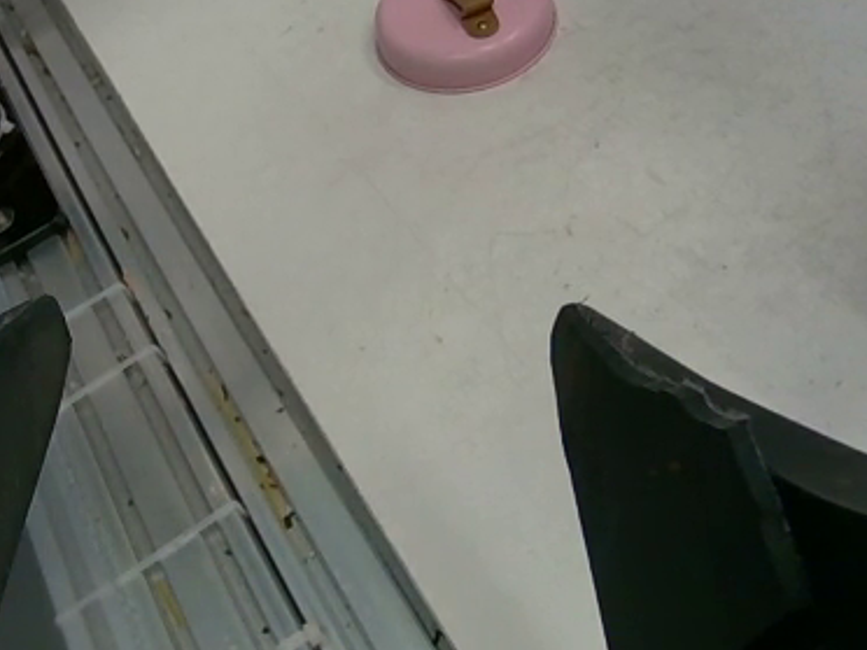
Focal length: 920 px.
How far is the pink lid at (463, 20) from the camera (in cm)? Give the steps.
True size ≈ 10.5 cm
Edge pixels: (376, 20), (553, 20)
Size in the image = 553 - 376 = 177 px
Depth = focal length × true size / size in the image = 920 × 10.5 / 177 = 54.6 cm
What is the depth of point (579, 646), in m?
0.340
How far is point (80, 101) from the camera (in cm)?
62.0
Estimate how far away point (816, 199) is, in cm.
43.3
